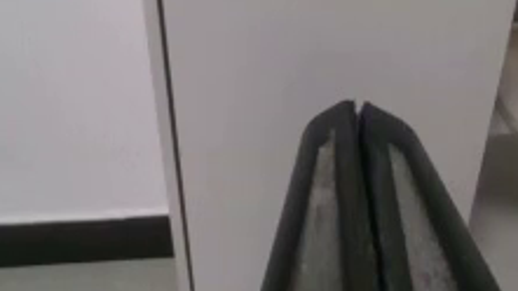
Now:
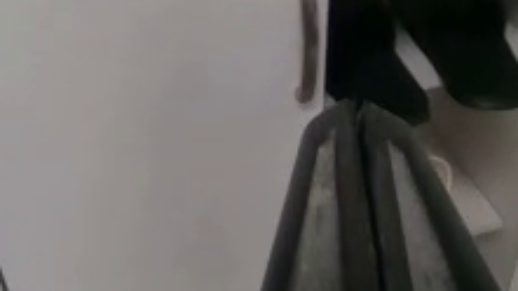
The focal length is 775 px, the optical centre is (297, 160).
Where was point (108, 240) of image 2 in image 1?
out of view
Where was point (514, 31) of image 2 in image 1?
out of view
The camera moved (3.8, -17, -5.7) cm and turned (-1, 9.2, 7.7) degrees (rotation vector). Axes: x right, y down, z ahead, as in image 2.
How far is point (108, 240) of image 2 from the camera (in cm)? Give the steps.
Match in image 1: out of view, so can't triangulate
Depth by eye: about 55.9 cm
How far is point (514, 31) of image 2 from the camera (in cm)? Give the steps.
Match in image 1: out of view, so can't triangulate
Depth by eye: about 74.5 cm
